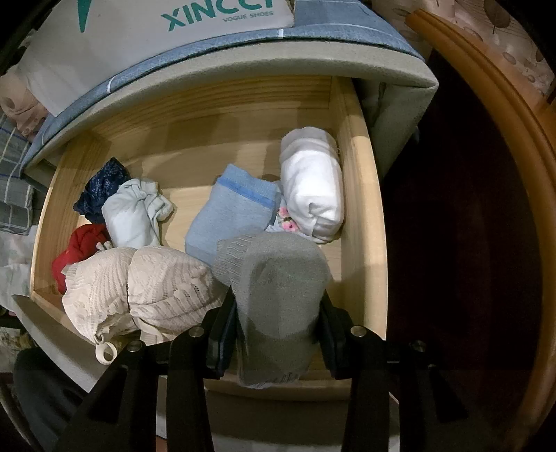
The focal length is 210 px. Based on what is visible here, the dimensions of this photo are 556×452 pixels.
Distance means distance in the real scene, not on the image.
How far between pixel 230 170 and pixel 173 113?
182 millimetres

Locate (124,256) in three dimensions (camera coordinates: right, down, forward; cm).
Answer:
(-11.0, 1.5, 12.6)

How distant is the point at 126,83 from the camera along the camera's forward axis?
94mm

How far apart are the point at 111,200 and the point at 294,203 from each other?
0.671ft

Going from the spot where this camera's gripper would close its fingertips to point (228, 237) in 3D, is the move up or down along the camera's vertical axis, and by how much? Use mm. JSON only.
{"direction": "up", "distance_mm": 35}

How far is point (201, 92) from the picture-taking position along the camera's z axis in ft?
0.69

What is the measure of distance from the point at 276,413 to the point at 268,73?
7.41 inches

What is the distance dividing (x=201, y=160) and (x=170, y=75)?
146 mm

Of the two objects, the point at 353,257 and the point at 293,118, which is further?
the point at 293,118

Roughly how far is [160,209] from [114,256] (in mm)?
90

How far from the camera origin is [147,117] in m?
0.24

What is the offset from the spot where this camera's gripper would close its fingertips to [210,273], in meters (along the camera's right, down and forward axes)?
(-0.047, -0.011, 0.010)

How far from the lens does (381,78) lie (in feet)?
0.28

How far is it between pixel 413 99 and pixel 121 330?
24.5 centimetres

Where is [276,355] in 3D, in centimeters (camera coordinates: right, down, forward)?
(0.0, 6.2, 9.7)

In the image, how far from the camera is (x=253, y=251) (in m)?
0.11

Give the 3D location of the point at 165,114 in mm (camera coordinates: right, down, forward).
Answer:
(-162, -174, 243)

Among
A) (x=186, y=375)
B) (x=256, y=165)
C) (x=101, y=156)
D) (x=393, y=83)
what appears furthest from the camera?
(x=101, y=156)

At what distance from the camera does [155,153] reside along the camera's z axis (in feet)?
0.81

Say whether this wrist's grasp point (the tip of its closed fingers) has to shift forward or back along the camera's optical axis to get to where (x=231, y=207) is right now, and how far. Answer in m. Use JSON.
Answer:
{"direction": "forward", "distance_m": 0.026}

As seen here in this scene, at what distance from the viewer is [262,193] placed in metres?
0.16

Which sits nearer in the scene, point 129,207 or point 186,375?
point 186,375

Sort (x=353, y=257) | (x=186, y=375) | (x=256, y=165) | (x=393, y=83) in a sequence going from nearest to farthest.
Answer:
(x=186, y=375), (x=393, y=83), (x=353, y=257), (x=256, y=165)

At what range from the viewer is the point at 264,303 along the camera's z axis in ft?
0.33

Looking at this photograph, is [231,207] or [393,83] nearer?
[393,83]

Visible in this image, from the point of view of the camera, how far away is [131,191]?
0.634 ft

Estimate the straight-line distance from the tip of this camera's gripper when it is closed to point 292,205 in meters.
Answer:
0.07
